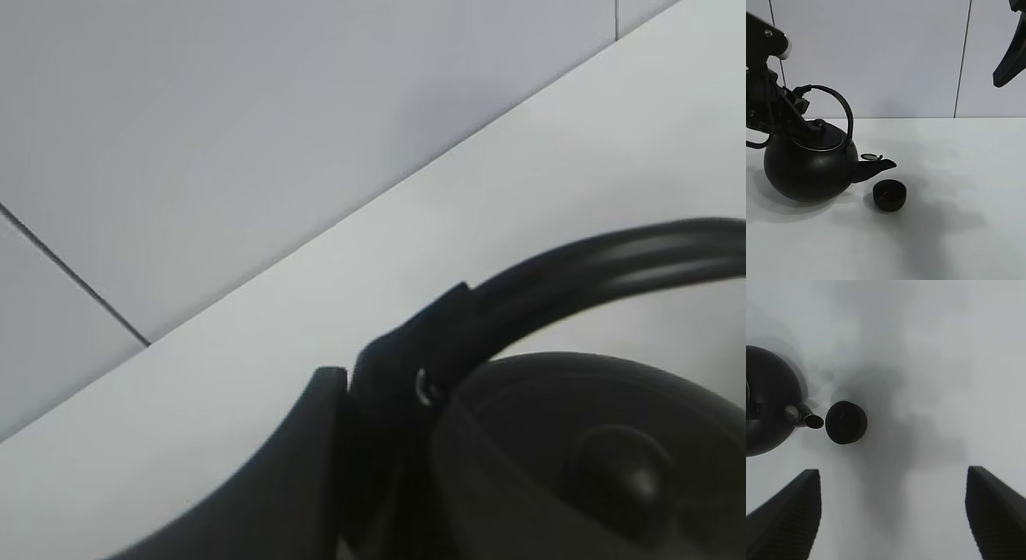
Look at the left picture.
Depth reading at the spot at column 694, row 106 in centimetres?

47.9 cm.

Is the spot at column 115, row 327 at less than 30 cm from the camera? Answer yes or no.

No.

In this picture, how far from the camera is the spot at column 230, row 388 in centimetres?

44.2 cm.

